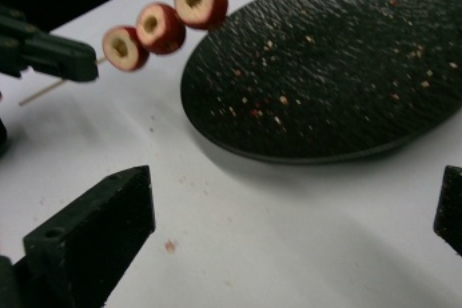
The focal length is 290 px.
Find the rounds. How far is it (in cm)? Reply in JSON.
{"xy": [162, 26], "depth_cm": 17.4}
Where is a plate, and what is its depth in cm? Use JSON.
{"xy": [345, 75], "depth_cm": 19.9}
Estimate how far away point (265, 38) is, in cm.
25.0
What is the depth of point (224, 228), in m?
0.16
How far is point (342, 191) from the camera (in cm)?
15.8
